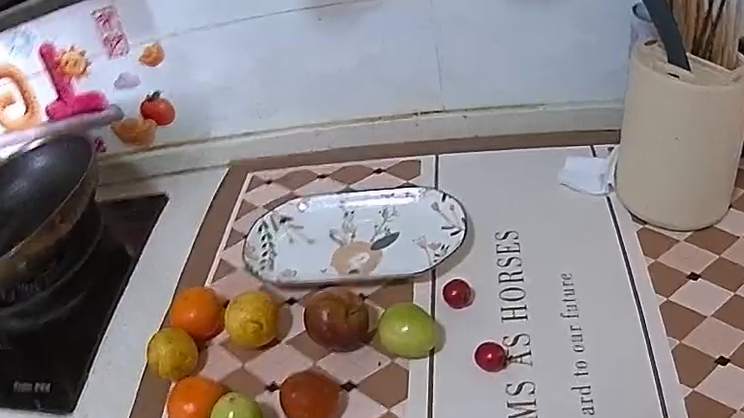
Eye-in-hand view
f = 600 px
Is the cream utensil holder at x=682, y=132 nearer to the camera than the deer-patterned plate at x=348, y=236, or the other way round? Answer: the cream utensil holder
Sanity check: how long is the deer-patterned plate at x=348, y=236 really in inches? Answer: 11.1 inches
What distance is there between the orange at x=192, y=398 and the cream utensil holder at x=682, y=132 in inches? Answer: 23.3 inches
